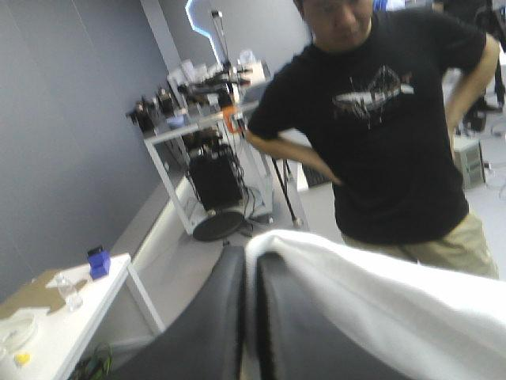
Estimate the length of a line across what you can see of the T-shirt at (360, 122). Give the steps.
True size ≈ 45.0 cm
Endpoints: (256, 112), (447, 131)
Size in the image = sqrt((447 - 256)^2 + (131 - 112)^2) = 192 px
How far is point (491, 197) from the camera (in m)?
2.18
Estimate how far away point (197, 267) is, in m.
2.58
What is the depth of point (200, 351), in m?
0.07
